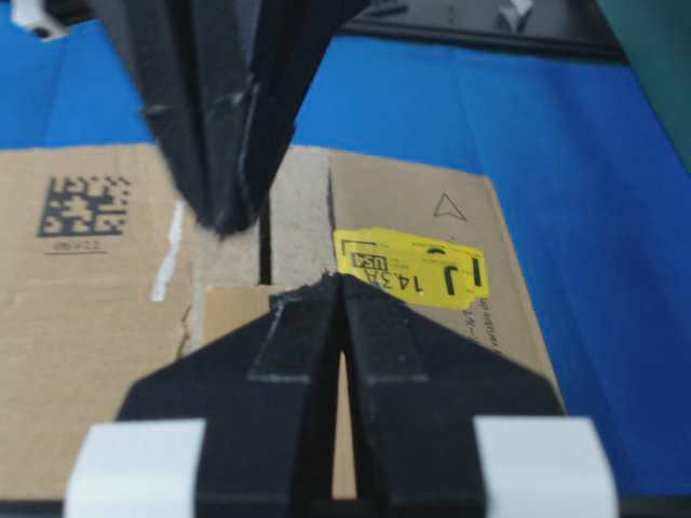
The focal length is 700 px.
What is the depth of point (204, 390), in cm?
9.6
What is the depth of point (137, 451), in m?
0.08
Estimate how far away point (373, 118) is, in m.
0.50
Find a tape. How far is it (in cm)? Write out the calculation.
Pixel: (421, 270)
Opposite edges: (336, 254), (488, 284)
Span in the image = √((488 − 336)² + (284 − 254)²) = 155 px
Physical span ≈ 6.0 cm
Depth = focal length × physical span / span in the image = 700 × 6.0 / 155 = 27.1 cm
